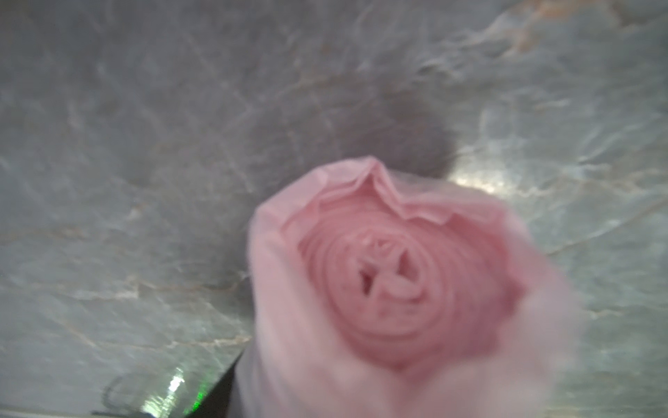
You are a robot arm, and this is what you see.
<question>I want the one farther from the camera, point (x=114, y=188) or point (x=108, y=361).</question>
<answer>point (x=108, y=361)</answer>
<question>So how far away from us is point (x=424, y=403) in this picture (cm)?</question>
<answer>6.1 cm</answer>
<question>How long would a straight line from point (x=228, y=342) to point (x=108, y=92) be (cm)?</question>
<answer>10.2 cm</answer>
<question>Estimate the real-world distance between point (x=424, y=403) and point (x=76, y=224). Give it in cm.</question>
<answer>11.7 cm</answer>
<question>Taking depth into account, what's the distance between point (x=114, y=188) and point (x=406, y=337) (cm)?</question>
<answer>9.1 cm</answer>
